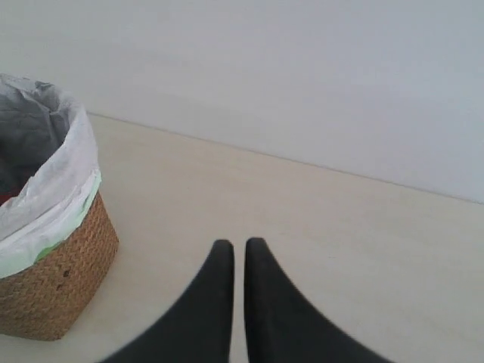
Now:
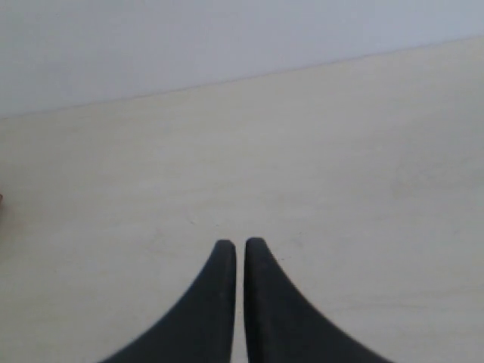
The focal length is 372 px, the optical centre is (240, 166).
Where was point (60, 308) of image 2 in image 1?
out of view
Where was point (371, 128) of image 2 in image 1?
[460, 314]
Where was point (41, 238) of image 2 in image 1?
[150, 313]
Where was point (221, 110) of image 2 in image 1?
[321, 213]
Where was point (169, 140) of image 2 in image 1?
[267, 233]
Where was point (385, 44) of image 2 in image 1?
out of view
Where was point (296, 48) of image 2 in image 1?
[412, 172]
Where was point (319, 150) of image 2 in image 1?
[405, 320]
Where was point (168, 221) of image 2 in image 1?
hidden
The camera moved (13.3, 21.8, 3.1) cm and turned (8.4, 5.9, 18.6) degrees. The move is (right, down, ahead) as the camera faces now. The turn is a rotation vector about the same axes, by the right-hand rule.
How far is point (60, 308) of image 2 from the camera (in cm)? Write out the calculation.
In image 1: out of view, so can't triangulate
Depth ≈ 33.6 cm
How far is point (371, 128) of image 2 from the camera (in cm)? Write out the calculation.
In image 1: (460, 314)
Lens distortion: small
Without the rotation = (460, 314) rotated by (-8.4, -5.9, -18.6) degrees = (465, 295)
Parallax in y = 295 - 128 = 167 px
Pixels from centre = 295 - 166 = 129 px
Depth = (focal length × move down - pixels from centre × move ahead) / parallax = (372 × 21.8 - 129 × 3.1) / 167 = (8109.6 - 399.9) / 167 = 7709.7 / 167 = 46.2 cm
